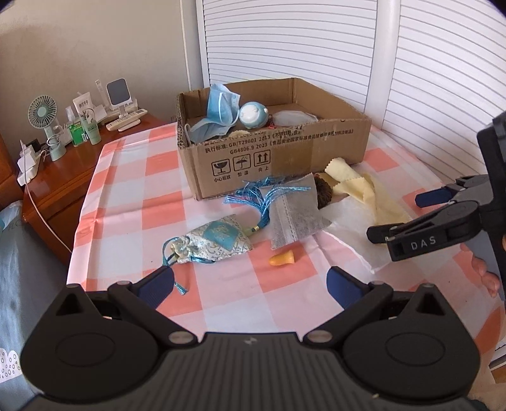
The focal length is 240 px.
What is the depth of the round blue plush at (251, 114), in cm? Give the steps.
Actual span ≈ 4.7 cm
Edges: (238, 117), (268, 112)
Apparent span = sqrt((268 - 238)^2 + (117 - 112)^2) = 30 px
Distance = focal length * actual span / apparent span = 240 * 4.7 / 30 = 37.6 cm
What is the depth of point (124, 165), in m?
0.354
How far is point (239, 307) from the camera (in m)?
0.190
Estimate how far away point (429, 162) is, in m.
0.391
